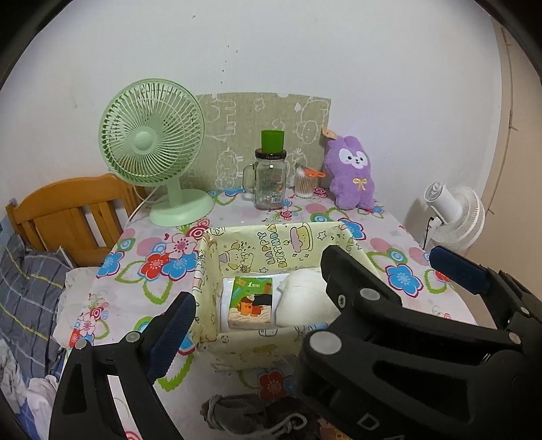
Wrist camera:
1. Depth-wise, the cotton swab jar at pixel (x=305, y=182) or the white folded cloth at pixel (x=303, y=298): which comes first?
The white folded cloth
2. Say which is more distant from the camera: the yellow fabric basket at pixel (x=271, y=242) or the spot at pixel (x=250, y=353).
The yellow fabric basket at pixel (x=271, y=242)
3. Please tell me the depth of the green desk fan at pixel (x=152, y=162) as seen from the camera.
31 cm
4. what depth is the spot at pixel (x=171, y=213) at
44 cm
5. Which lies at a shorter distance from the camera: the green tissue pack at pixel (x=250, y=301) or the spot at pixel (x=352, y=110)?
The green tissue pack at pixel (x=250, y=301)
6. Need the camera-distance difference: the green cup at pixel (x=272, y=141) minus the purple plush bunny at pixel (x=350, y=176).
-8 cm
